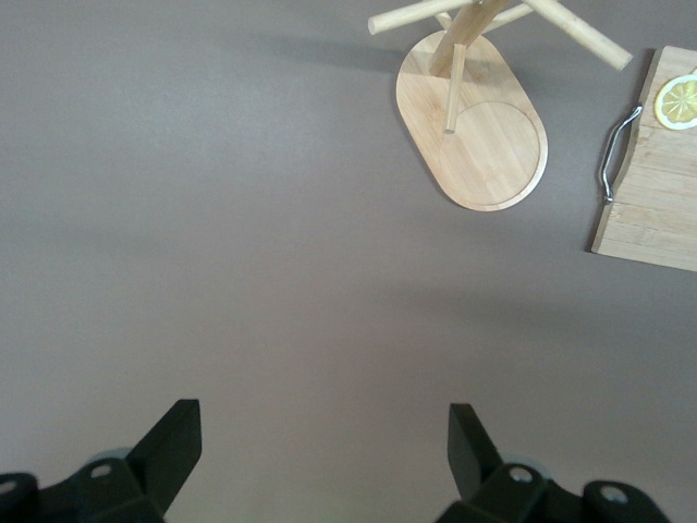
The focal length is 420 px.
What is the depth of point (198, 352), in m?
0.587
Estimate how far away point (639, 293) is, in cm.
54.5
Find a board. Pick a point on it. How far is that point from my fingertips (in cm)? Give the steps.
Where the fingertips would meet: at (325, 425), depth ≈ 16.4 cm
Board: at (487, 166), depth ≈ 50.9 cm
Ahead = object depth − fingertip depth = 50.9 − 16.4 = 34.5 cm
Right of the fingertips ≈ 17.4 cm
Down from the fingertips ≈ -18.3 cm
Distance = √(ahead² + right² + down²) = √(34.5² + 17.4² + (-18.3)²) = 42.8 cm
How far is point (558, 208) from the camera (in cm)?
52.5
